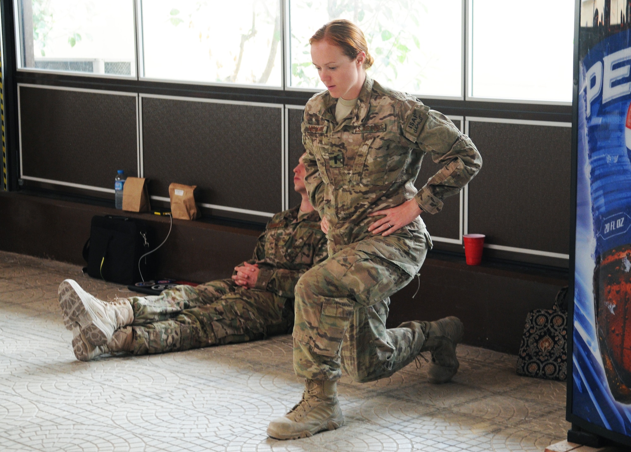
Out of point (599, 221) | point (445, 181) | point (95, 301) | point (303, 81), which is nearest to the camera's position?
point (599, 221)

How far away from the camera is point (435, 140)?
348cm

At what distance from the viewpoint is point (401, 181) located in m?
3.62

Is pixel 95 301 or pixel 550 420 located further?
pixel 95 301

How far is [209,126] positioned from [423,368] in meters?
2.71

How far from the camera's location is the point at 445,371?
4.14m

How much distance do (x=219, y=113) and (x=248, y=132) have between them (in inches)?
12.3

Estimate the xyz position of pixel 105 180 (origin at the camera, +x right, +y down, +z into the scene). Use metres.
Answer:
(-1.71, -0.38, 7.09)

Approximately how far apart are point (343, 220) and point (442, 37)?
5.94 feet

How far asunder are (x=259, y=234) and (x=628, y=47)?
3457 millimetres

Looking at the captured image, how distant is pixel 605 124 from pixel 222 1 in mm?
3931

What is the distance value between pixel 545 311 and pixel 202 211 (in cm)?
299

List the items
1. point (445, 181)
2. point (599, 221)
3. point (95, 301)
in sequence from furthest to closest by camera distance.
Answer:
1. point (95, 301)
2. point (445, 181)
3. point (599, 221)

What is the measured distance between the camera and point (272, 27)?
5.96 meters

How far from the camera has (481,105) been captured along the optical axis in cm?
484

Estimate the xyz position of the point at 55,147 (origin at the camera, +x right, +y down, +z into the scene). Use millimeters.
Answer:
(-2237, -671, 7457)

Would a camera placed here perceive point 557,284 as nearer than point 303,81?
Yes

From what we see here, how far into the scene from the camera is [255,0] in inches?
237

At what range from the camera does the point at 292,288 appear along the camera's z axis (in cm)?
479

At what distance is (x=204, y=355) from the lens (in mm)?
4621

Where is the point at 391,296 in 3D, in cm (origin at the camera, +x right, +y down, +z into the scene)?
(45, 42, 513)

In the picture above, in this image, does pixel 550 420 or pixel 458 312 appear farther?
pixel 458 312

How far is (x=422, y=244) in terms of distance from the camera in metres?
3.63
